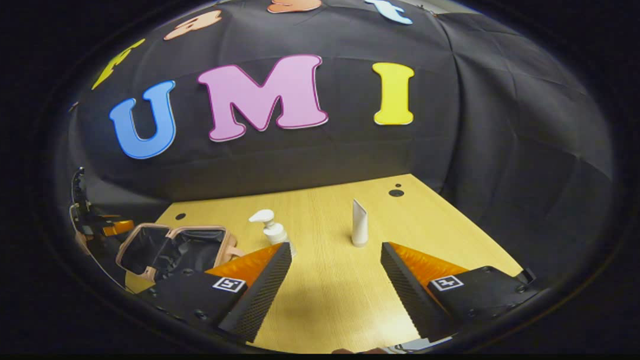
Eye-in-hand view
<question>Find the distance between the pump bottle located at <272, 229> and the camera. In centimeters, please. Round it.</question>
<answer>34 cm</answer>
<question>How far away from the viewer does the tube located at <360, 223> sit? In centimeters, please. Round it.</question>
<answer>37 cm</answer>
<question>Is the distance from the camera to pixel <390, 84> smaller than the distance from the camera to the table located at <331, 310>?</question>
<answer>No</answer>
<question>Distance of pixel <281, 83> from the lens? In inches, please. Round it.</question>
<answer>17 in</answer>
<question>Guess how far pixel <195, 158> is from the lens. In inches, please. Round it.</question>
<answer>20 in</answer>
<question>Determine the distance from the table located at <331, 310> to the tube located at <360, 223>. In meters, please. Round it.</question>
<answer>0.22 m</answer>
